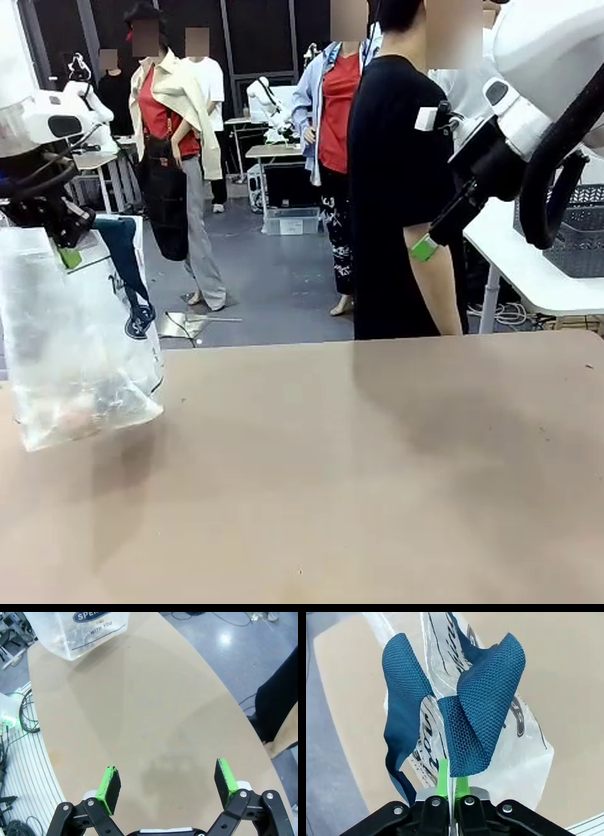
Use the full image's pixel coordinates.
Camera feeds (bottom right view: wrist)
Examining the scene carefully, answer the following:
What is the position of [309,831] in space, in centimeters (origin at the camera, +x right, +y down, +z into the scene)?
(-115.0, 85.5, 156.9)

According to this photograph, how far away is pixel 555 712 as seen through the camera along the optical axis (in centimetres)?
44.8

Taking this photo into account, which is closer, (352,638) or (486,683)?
(486,683)

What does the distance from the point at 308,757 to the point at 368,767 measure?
1.356 meters

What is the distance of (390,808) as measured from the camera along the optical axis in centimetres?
10.4

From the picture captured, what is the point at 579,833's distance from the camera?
0.584 m

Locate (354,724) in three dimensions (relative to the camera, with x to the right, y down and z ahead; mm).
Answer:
(-195, 2, 446)

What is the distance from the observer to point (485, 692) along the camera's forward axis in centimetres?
10.7

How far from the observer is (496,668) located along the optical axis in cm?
10.8

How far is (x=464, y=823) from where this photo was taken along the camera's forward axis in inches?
3.72

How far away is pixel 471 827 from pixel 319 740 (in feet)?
5.425

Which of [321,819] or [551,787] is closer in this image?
[551,787]

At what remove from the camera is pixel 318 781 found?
1508 millimetres

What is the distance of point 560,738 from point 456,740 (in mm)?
401

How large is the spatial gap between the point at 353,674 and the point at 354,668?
0.46 inches

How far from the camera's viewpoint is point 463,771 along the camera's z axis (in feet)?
0.375

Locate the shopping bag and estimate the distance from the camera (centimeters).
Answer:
(446, 706), 10.9 centimeters

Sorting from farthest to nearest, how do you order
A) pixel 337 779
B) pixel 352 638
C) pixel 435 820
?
pixel 337 779, pixel 352 638, pixel 435 820
